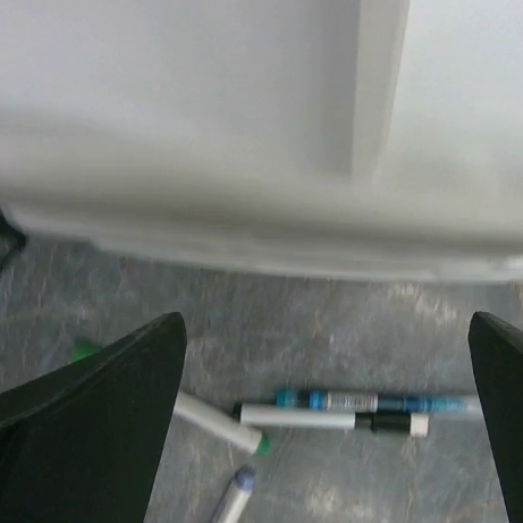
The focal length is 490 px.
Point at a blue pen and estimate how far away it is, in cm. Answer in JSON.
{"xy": [320, 399], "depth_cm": 28.6}
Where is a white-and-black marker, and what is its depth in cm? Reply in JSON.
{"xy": [256, 415], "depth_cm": 28.1}
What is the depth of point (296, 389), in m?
0.293
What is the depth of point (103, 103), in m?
0.091
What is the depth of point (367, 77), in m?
0.085
